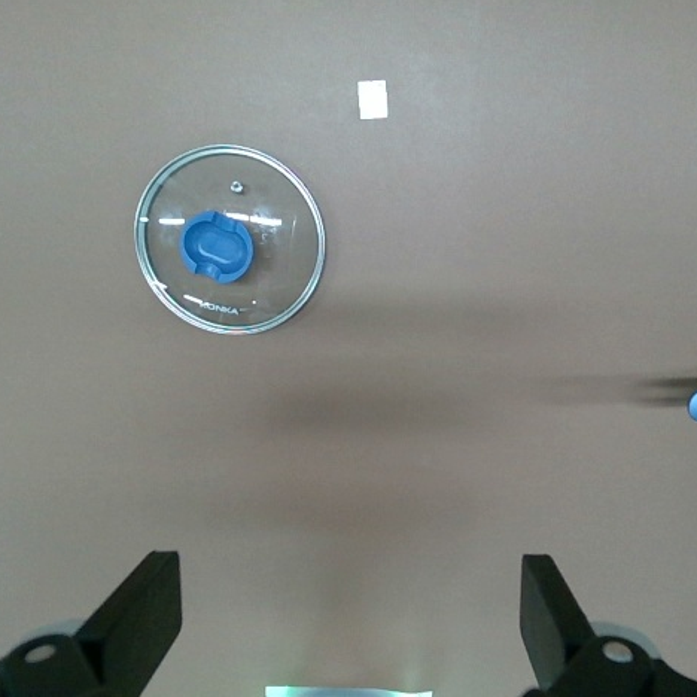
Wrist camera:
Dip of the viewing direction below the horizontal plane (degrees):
74
